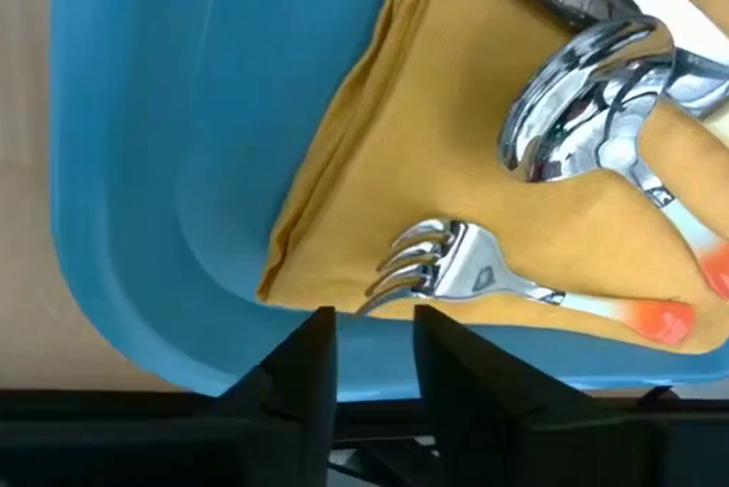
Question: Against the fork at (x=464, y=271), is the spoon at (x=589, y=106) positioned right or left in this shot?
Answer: Right

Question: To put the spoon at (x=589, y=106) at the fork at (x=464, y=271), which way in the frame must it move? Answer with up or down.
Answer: Down

